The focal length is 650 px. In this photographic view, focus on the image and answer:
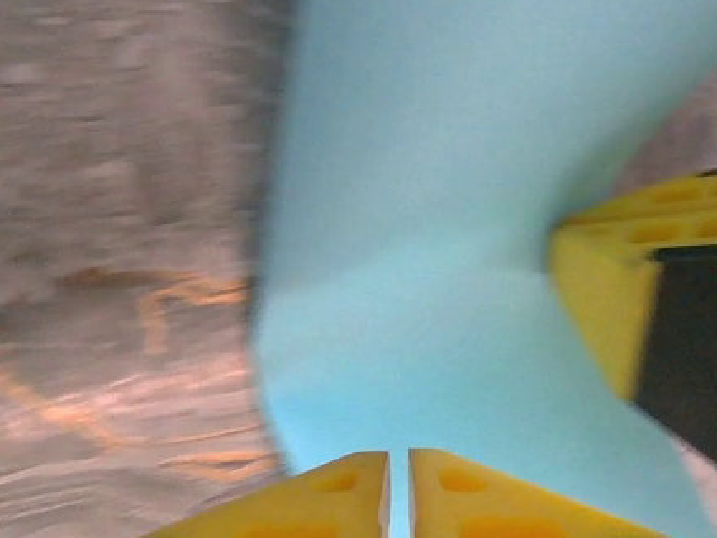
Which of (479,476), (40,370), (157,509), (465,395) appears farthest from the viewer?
(465,395)

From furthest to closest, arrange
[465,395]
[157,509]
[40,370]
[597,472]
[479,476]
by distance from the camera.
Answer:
[597,472], [465,395], [157,509], [40,370], [479,476]

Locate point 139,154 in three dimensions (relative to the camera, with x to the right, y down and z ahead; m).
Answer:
(-0.035, -0.018, 0.104)

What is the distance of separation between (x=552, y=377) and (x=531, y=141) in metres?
0.07

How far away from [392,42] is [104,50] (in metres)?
0.05

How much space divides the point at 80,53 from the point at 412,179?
0.07 meters

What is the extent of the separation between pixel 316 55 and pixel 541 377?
0.352 ft

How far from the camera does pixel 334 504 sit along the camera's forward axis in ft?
0.24

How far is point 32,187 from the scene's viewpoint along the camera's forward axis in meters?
0.10

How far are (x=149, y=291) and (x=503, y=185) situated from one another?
0.257 ft

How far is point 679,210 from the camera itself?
135 millimetres

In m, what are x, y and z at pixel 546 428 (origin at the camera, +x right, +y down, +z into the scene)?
(0.053, 0.045, 0.184)

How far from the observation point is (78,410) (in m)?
0.12

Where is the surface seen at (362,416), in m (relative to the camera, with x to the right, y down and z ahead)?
(0.001, 0.033, 0.148)

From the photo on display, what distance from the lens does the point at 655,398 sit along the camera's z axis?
13.2 centimetres

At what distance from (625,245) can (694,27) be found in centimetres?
6.9

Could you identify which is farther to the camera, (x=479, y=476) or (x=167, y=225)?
(x=167, y=225)

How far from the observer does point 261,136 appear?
0.371ft

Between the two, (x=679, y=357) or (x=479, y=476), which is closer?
(x=479, y=476)

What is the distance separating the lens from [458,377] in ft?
0.52

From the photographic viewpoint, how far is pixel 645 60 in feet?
0.50

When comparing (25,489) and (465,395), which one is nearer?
(25,489)

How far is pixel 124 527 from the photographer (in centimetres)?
12.8
